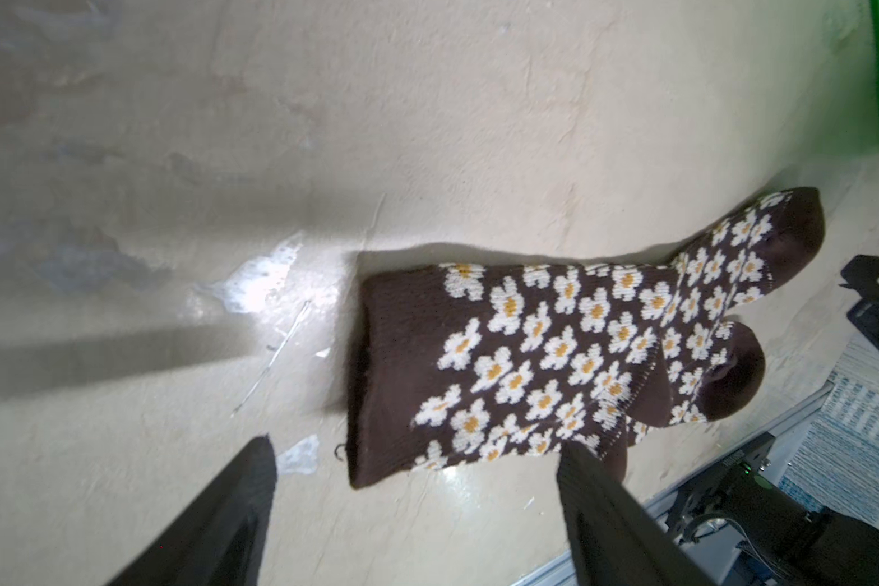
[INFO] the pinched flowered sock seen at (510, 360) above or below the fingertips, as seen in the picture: Above.
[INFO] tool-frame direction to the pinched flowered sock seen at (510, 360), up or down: Down.
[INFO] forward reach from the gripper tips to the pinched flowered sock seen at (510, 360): 2.3 inches.
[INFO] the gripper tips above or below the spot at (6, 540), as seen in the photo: Above.
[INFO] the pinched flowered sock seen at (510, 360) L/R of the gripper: Right.
